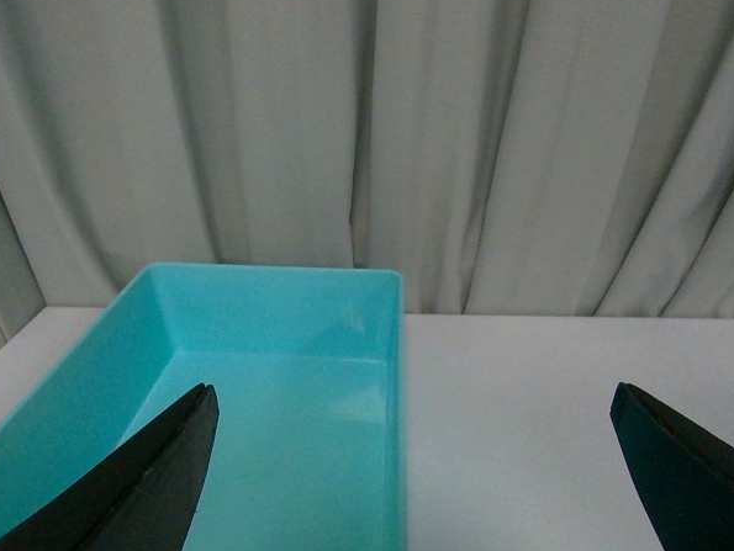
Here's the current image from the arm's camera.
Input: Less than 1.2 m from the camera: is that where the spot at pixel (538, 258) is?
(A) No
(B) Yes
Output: B
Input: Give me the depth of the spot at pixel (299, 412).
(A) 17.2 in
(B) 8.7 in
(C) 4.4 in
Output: A
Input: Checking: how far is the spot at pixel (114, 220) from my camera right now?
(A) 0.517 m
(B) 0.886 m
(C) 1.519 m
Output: A
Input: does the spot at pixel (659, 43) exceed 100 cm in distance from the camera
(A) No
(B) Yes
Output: A
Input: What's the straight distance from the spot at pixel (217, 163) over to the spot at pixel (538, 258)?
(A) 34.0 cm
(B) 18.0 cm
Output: A
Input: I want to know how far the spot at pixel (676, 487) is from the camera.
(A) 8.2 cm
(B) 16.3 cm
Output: A
